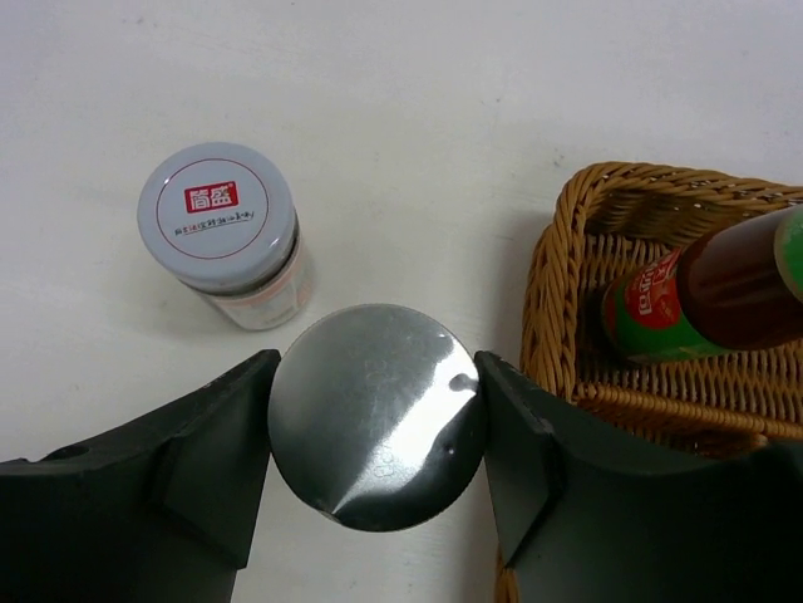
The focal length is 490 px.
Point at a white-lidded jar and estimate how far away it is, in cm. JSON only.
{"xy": [216, 214], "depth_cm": 19.5}
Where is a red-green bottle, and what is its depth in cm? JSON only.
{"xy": [723, 294], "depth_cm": 18.5}
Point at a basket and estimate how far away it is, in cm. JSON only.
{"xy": [622, 214], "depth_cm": 27.6}
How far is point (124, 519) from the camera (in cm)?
6.5
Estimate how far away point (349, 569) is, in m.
0.25
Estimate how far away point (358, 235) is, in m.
0.30
